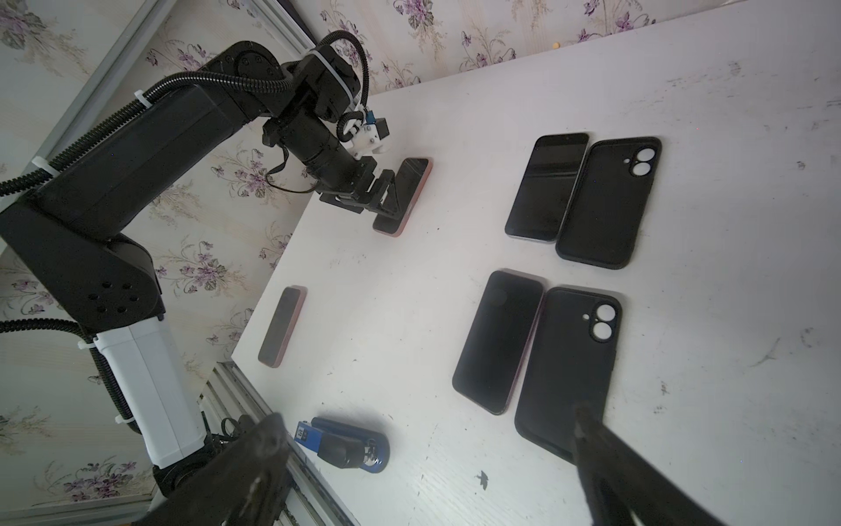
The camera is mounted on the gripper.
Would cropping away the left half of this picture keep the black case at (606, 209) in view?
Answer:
yes
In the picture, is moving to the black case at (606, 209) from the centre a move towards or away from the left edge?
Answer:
away from
